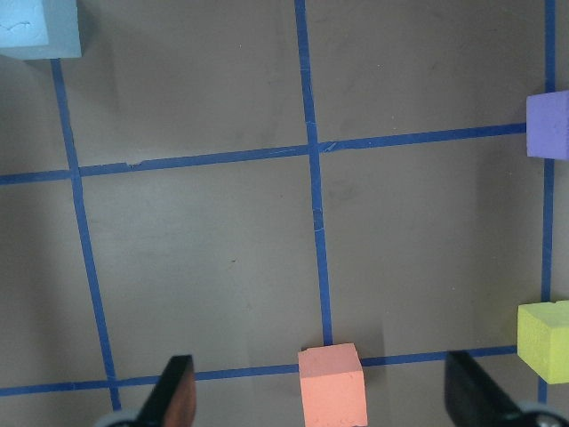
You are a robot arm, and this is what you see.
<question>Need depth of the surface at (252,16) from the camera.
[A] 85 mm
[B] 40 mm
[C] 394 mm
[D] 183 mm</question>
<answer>[C] 394 mm</answer>
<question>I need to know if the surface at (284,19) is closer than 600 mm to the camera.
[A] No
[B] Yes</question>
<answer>[B] Yes</answer>
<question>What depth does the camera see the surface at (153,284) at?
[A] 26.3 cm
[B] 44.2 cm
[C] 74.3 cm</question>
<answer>[B] 44.2 cm</answer>
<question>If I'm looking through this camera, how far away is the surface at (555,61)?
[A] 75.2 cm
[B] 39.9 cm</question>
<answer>[B] 39.9 cm</answer>
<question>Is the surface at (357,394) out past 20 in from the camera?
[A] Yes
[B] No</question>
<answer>[B] No</answer>
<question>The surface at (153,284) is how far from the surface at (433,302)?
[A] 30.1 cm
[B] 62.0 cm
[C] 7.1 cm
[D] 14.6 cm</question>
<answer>[A] 30.1 cm</answer>
